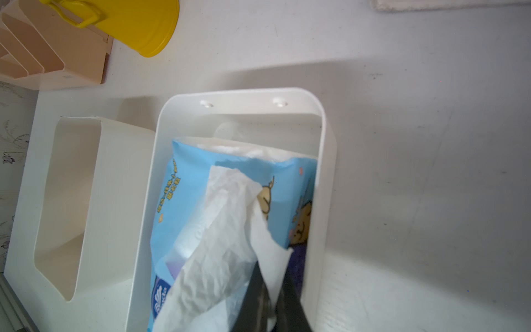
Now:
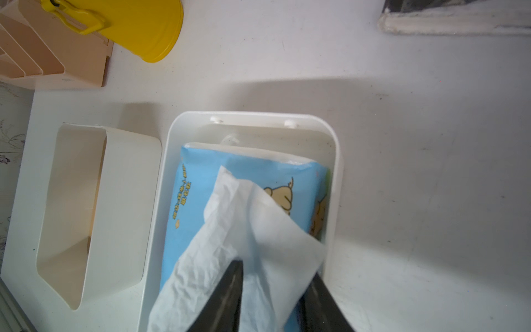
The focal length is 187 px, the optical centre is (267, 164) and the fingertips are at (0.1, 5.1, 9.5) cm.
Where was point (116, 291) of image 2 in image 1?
[110, 284]
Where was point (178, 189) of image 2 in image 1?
[166, 183]
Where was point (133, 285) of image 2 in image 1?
[127, 279]
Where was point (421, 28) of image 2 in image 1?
[414, 3]
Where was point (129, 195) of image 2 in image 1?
[123, 187]
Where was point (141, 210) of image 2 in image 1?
[134, 204]
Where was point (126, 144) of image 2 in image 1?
[120, 133]
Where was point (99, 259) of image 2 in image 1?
[92, 251]
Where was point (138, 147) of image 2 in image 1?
[133, 138]
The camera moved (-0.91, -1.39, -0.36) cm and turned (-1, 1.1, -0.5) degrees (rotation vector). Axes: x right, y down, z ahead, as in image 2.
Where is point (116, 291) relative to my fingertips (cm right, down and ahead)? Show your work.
Same point in image 1: (110, 284)
Lens distortion: small, but non-square pixels can throw off triangulation
Depth by eye ≈ 20.4 cm
Right of the camera ≈ -16.6 cm
Down from the camera ≈ 12.9 cm
From the fingertips = (right, down, depth) - fingertips = (-16.6, 12.9, 20.4) - (0.1, 5.1, 9.5) = (-16.7, 7.8, 10.9) cm
If I closed now, would that point be between the fingertips? no
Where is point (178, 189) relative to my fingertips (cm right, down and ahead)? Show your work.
Same point in image 1: (166, 183)
Lens distortion: small
Corrected for the turn = (166, 183) rotated by (1, -1.1, 0.5) degrees = (161, 179)
Disparity in x = 161 - 178 = -17 px
Pixels from centre = 161 - 267 = -106 px
Depth = (focal length × move right - pixels from centre × move ahead) / disparity = (187 × (-0.91) - (-106) × (-0.36)) / (-17) = (-170.17 - 38.16) / (-17) = -208.33 / (-17) = 12.3 cm
Right of the camera = (x - centre x) × depth / focal length = (178 - 267) × 12.3 / 187 = -5.9 cm
Down from the camera = (y - centre y) × depth / focal length = (189 - 164) × 12.3 / 187 = 1.6 cm
From the fingertips = (right, down, depth) - fingertips = (-5.9, 1.6, 12.3) - (0.1, 5.1, 9.5) = (-6.0, -3.5, 2.8) cm
If I closed now, would that point be between the fingertips? no
